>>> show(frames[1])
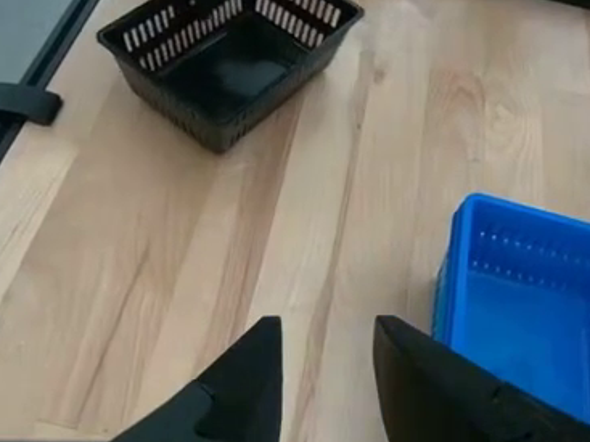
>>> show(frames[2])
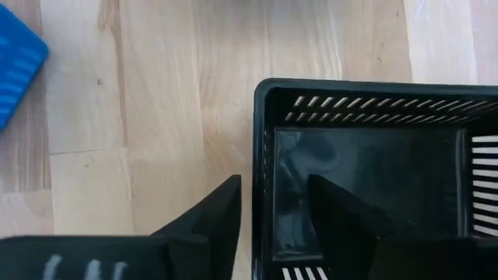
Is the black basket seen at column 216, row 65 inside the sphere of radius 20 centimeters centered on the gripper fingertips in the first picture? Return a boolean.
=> false
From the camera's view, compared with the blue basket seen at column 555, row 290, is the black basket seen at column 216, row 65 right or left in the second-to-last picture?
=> left
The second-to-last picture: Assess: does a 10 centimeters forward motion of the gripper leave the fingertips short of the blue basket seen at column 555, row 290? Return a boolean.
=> true
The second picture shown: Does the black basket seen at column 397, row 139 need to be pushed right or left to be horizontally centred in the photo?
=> left
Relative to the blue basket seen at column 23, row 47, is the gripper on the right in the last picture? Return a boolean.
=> true
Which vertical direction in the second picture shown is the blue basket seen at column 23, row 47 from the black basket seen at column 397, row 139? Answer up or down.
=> up
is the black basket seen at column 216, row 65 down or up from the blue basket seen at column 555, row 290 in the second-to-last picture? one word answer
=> up
